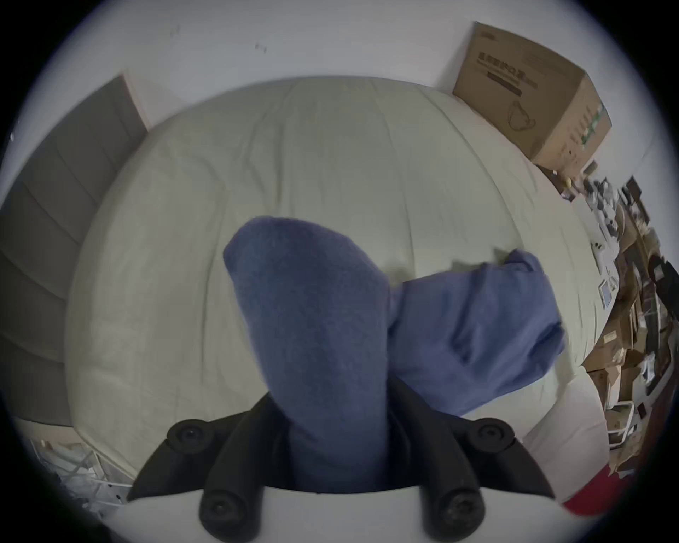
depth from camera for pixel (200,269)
Close to 21.9 centimeters.
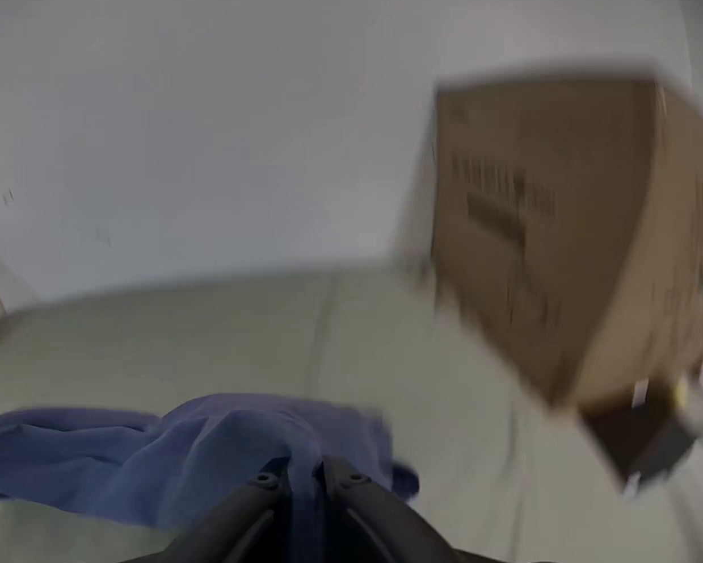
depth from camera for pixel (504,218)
Close to 54.7 centimeters.
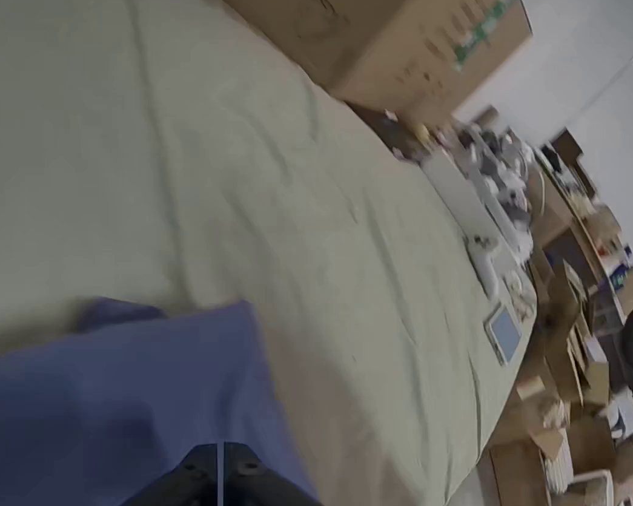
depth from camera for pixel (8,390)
Close to 9.8 centimeters.
